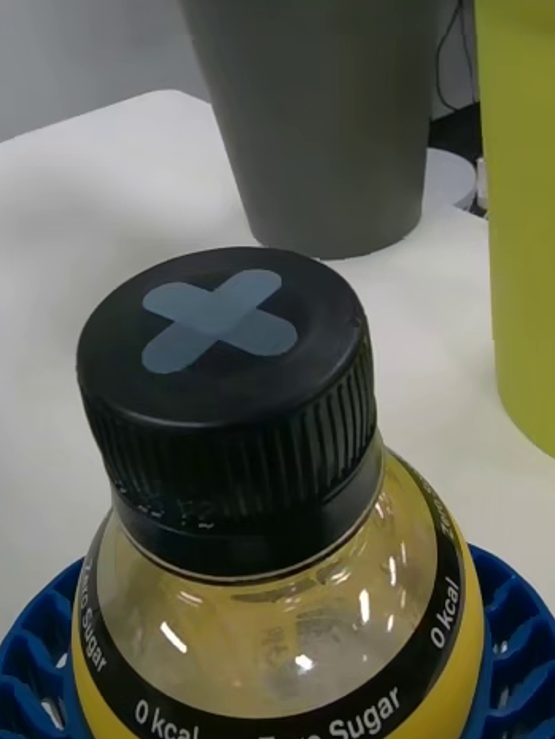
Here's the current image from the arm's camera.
Now find how far pixel (531, 270) is from pixel (193, 65). I need it in meters. Reply in plain English.

The straight-line distance between pixel (193, 65) and pixel (531, 270) is 1.896 m.

Roughly how far is pixel (91, 512) from pixel (434, 291) in the actual scene in meters? Reply in plain English.

As the crow flies, pixel (91, 512) to pixel (434, 291) is 0.282 m.

What's the 3D distance pixel (355, 263) to pixel (403, 342) in meters? Reply in plain English.

The distance of pixel (355, 263) from pixel (403, 342) is about 0.112 m.

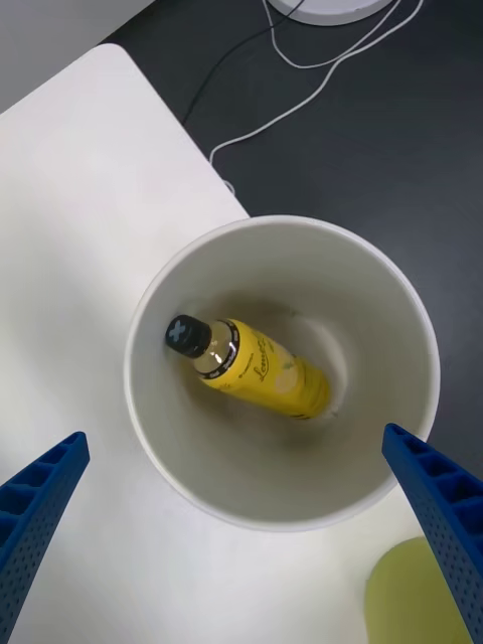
Now find how far the plastic bottle at (251, 366) is from the gray bin at (142, 403). I need it in meters. Reply in plain English.

The straight-line distance between the gray bin at (142, 403) and the plastic bottle at (251, 366) is 0.096 m.

Roughly how far is pixel (431, 358) from pixel (437, 77) in the actual scene in meters? Reply in plain English.

As the crow flies, pixel (431, 358) to pixel (437, 77) is 1.482 m.

What's the 3D distance pixel (293, 66) to pixel (183, 625) in meters? Reply in plain English.

The distance of pixel (293, 66) from pixel (183, 625) is about 1.621 m.

